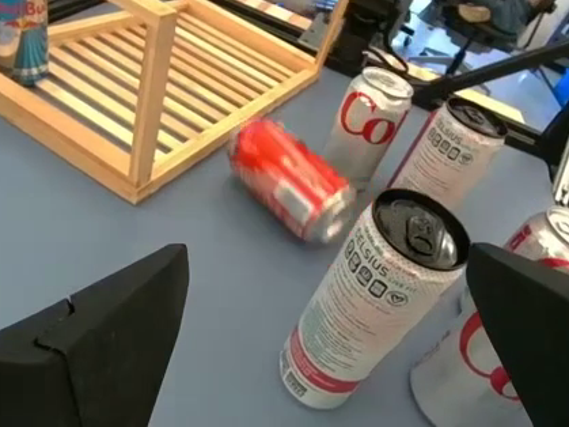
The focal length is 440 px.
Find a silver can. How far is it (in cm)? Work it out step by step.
Location: (375, 106)
Opposite edges: (339, 112), (391, 140)
Size in pixels = √((391 − 339)² + (140 − 112)²) = 59 px
Physical size ≈ 5.9 cm
Depth = focal length × physical size ÷ size in pixels = 440 × 5.9 ÷ 59 = 44.0 cm
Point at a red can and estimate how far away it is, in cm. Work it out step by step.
Location: (291, 180)
Opposite edges: (268, 207), (313, 154)
Size in pixels = √((313 − 268)² + (207 − 154)²) = 70 px
Physical size ≈ 5.8 cm
Depth = focal length × physical size ÷ size in pixels = 440 × 5.8 ÷ 70 = 36.5 cm
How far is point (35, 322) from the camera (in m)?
0.065
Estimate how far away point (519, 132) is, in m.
0.755
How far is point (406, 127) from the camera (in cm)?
64.7
